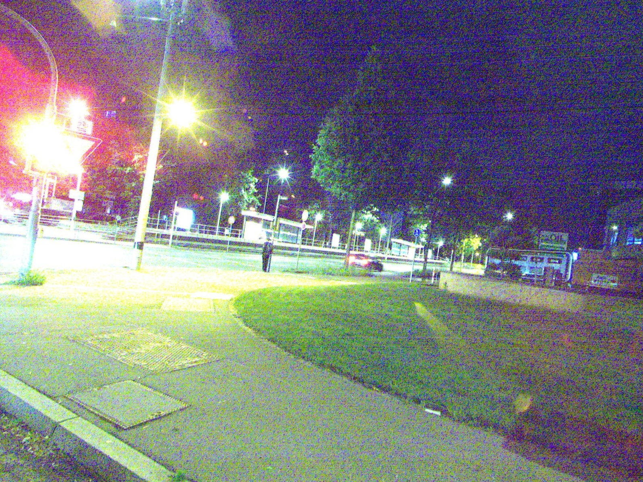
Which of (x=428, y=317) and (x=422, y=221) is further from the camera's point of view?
(x=422, y=221)

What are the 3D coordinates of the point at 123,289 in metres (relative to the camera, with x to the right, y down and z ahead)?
(-4.54, 1.08, 9.31)

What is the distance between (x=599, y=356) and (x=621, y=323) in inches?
76.4

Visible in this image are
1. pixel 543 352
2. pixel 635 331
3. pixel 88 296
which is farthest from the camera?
pixel 88 296

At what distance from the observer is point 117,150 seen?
47.0 meters

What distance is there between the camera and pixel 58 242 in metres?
21.1

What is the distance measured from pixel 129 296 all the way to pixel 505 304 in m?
7.36

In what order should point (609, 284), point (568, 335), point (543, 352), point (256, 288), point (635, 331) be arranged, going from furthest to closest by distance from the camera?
point (609, 284) > point (256, 288) > point (635, 331) > point (568, 335) > point (543, 352)

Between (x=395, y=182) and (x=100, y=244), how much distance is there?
695 inches

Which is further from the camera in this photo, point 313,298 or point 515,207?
point 515,207

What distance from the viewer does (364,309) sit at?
22.7 feet

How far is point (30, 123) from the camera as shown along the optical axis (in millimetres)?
44054

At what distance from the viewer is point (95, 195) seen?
4999cm

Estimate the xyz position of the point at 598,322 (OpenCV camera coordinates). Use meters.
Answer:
(4.52, 1.27, 6.23)

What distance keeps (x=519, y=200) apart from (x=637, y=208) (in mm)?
15084

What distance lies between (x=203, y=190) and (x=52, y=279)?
57.1m

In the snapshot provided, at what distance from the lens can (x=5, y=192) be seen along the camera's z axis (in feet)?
165

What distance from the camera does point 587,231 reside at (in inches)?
2212

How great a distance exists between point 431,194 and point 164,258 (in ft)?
73.5

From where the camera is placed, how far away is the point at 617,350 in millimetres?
5174

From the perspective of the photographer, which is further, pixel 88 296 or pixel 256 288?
pixel 256 288

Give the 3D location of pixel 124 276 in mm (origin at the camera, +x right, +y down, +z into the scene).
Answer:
(-5628, 991, 11610)

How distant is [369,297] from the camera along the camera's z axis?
313 inches
